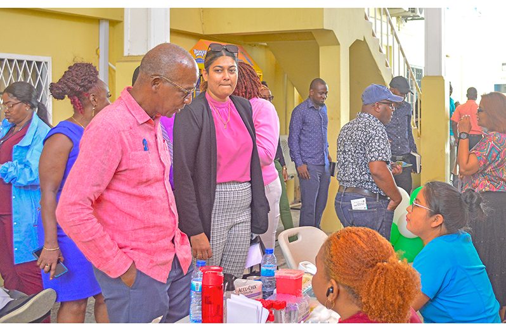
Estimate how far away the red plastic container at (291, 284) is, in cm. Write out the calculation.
Endpoints: (275, 282), (302, 282)
Real size: about 11.0 cm
Size in the image = 302 - 275 = 27 px
Focal length: about 620 px
Distance from the camera = focal length * real size / size in the image = 620 * 11.0 / 27 = 252.6 cm
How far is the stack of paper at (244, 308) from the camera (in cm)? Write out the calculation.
Endpoints: (226, 311), (268, 311)
Real size: about 15.6 cm
Size in the image = 268 - 226 = 42 px
Distance from the camera = focal length * real size / size in the image = 620 * 15.6 / 42 = 230.3 cm
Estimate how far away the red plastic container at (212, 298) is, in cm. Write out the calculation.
Endpoints: (212, 266), (212, 323)
Real size: about 21.0 cm
Size in the image = 323 - 266 = 57 px
Distance from the camera = focal length * real size / size in the image = 620 * 21.0 / 57 = 228.4 cm
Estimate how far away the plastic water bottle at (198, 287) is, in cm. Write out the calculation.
Endpoints: (199, 259), (194, 323)
Real size: about 25.2 cm
Size in the image = sqrt((199 - 194)^2 + (323 - 259)^2) = 64 px
Distance from the camera = focal length * real size / size in the image = 620 * 25.2 / 64 = 244.1 cm
